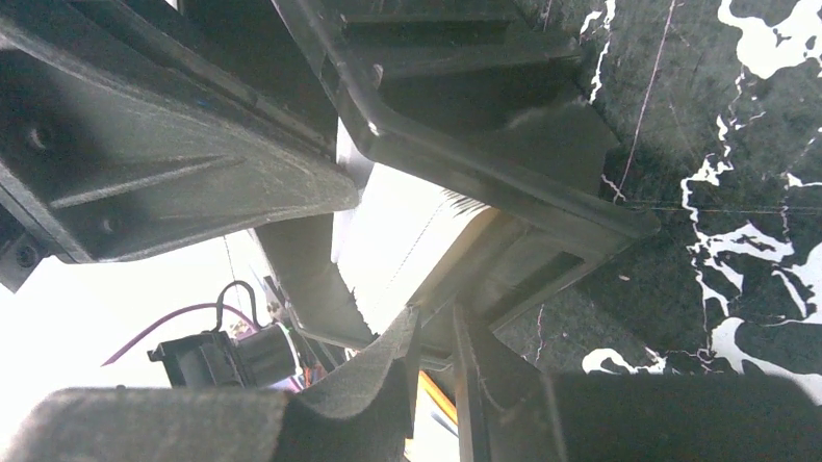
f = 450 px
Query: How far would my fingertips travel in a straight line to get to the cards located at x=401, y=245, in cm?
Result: 2.9 centimeters
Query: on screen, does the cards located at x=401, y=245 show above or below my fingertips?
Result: above
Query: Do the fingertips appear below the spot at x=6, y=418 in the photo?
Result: no
